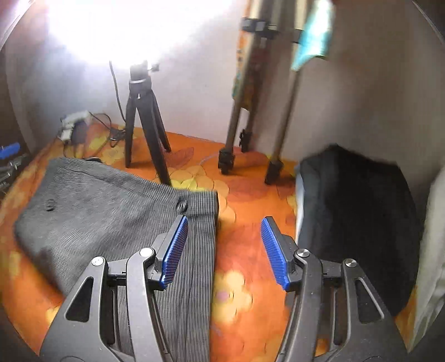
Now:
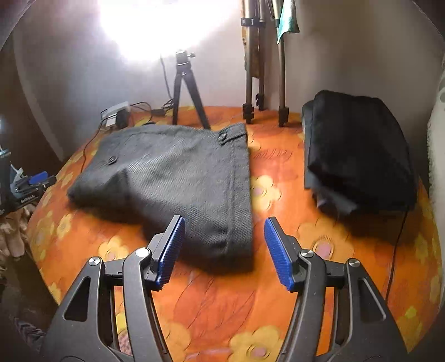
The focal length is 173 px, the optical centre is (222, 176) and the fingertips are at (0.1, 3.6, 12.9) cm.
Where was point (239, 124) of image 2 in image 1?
[208, 194]
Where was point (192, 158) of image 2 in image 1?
[136, 237]
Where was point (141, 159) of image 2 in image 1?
[78, 219]
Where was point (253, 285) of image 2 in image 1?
out of view
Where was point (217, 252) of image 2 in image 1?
out of view
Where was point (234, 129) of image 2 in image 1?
[199, 201]
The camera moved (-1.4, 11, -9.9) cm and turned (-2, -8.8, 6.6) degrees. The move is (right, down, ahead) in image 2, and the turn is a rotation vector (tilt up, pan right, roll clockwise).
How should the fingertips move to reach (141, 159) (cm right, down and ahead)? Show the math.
Same point in image 1: (78, 219)
Lens distortion: too large to triangulate
Depth ≈ 28.7 cm
Right of the camera ≈ -14.7 cm
Down from the camera ≈ -3.1 cm
Offset = (right, down, depth) - fingertips = (-14.7, -3.1, 28.7) - (0.1, 3.6, 12.9) = (-14.8, -6.7, 15.8) cm
Would closing now pinch that exact spot? no
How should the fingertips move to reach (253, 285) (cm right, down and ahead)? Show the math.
Same point in image 1: out of view, so can't triangulate
Depth ≈ 17.5 cm
Right of the camera ≈ 3.7 cm
Down from the camera ≈ 13.0 cm
Offset = (right, down, depth) - fingertips = (3.7, 13.0, 17.5) - (0.1, 3.6, 12.9) = (3.6, 9.4, 4.6) cm
Would closing now pinch that exact spot? no
